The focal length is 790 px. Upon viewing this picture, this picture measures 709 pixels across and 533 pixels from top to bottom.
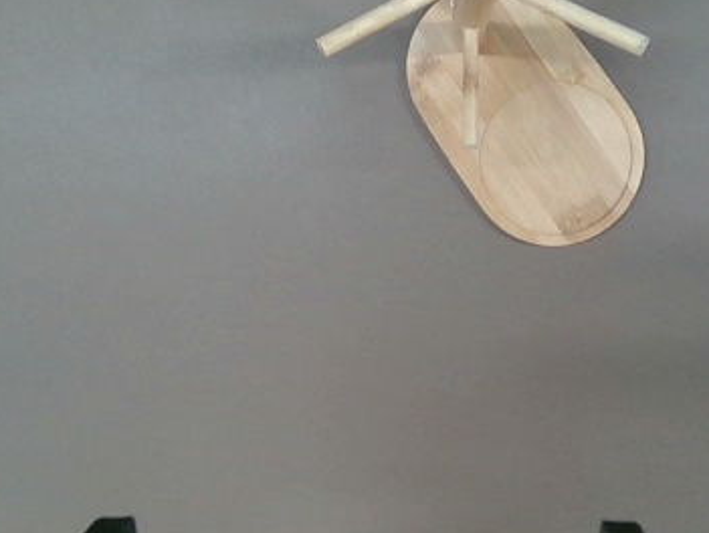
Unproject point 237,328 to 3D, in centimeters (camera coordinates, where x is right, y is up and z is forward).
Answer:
(-9.6, -5.1, 65.8)

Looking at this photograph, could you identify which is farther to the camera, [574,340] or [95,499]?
[95,499]

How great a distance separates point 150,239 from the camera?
0.655 m

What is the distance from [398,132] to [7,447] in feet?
1.409

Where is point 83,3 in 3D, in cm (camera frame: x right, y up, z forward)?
(-21.3, 20.8, 63.6)

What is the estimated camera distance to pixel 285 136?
632mm

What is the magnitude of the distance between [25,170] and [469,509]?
1.518ft

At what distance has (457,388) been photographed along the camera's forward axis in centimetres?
64.4

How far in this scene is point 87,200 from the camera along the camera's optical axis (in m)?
0.656

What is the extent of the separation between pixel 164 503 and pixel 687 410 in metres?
0.450

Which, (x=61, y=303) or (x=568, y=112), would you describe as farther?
(x=61, y=303)

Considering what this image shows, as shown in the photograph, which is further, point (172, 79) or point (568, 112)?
point (172, 79)

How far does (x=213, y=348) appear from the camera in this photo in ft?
2.171

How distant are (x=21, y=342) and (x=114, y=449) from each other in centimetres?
11.9

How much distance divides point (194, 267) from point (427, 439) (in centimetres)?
23.9

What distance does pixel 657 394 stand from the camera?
627mm

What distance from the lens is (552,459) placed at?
64.4cm

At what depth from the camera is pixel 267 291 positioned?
2.135 feet

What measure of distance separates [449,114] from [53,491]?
1.528ft

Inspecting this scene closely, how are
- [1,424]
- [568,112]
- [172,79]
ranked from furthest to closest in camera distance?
1. [1,424]
2. [172,79]
3. [568,112]

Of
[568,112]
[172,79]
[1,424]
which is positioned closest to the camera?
[568,112]

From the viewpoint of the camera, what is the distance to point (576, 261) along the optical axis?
2.034ft

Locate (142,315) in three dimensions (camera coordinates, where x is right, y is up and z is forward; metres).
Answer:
(-0.175, -0.041, 0.665)
